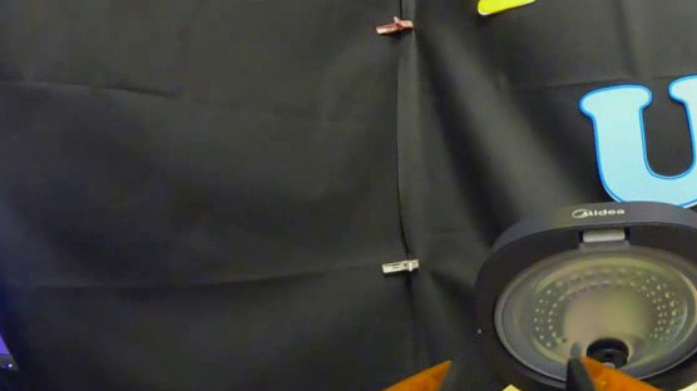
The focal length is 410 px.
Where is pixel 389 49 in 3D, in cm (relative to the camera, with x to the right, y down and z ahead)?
(9.4, -47.8, 110.0)

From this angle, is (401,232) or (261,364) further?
(401,232)

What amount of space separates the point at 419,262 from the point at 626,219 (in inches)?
33.28

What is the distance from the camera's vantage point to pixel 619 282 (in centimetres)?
27.3

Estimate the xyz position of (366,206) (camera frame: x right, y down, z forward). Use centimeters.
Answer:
(4.5, 3.0, 100.9)

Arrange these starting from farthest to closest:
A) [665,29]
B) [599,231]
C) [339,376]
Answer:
[339,376], [665,29], [599,231]

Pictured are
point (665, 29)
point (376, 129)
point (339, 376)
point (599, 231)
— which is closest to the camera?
point (599, 231)

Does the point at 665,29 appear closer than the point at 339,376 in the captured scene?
Yes

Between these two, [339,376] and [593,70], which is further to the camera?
[339,376]

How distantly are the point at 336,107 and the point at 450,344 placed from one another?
768 millimetres

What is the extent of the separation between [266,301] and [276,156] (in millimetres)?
347

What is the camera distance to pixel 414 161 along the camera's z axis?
1.069m

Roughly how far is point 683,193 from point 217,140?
0.959 meters

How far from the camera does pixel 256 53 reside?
0.860 metres

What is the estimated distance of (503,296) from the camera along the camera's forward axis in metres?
0.318

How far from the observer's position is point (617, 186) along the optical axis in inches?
26.81

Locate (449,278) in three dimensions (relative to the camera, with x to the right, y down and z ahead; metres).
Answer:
(0.255, 0.251, 1.012)

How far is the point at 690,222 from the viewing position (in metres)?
0.205

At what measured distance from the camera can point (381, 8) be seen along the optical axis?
3.594 feet

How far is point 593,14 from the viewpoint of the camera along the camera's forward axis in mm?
700

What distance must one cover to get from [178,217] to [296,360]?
41.7 cm

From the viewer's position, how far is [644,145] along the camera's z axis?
63.7cm

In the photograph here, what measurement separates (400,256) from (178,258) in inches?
22.71
